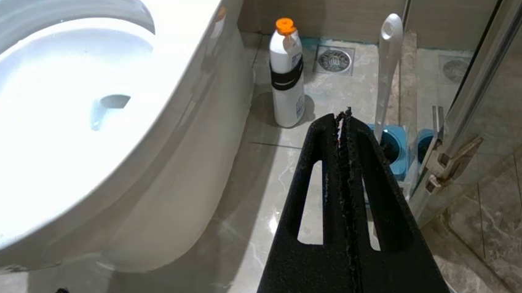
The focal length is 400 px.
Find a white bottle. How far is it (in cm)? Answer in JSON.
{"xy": [286, 72], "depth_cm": 77.4}
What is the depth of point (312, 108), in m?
0.953
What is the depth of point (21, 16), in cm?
57.5
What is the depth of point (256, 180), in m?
0.849
